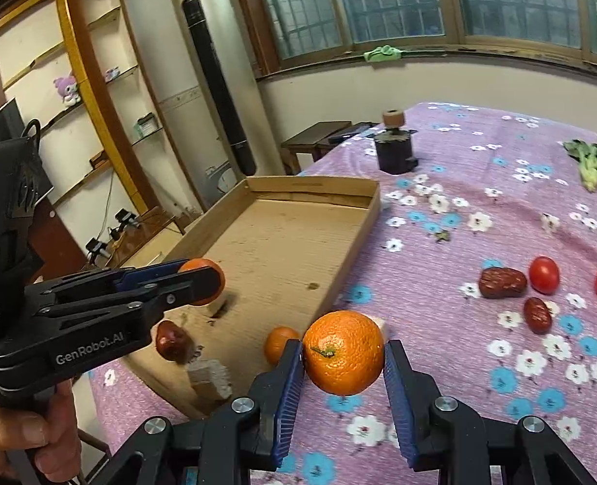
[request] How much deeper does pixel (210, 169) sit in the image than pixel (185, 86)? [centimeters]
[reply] 35.6 centimeters.
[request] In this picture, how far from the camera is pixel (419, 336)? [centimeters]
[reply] 21.0 centimeters.
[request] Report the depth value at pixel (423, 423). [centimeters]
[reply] 6.5 centimeters.
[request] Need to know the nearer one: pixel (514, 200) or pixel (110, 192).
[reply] Pixel (514, 200).
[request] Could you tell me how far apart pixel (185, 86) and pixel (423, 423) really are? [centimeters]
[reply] 224.7 centimeters.
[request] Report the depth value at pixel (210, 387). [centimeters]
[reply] 20.0 centimeters.
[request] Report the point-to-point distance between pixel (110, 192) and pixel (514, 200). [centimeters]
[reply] 213.6 centimeters.
